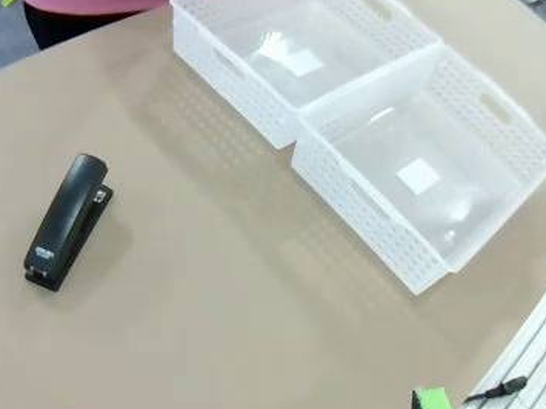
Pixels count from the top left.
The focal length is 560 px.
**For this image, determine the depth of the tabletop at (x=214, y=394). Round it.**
17 inches.

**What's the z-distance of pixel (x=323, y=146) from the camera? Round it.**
21 inches.

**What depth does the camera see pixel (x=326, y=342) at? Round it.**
20 inches.

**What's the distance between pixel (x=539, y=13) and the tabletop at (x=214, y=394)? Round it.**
137 inches.

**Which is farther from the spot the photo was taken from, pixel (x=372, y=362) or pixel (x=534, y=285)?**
Pixel (x=534, y=285).

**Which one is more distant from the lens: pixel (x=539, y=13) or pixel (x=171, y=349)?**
Pixel (x=539, y=13).

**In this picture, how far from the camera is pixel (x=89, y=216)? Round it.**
19 inches.

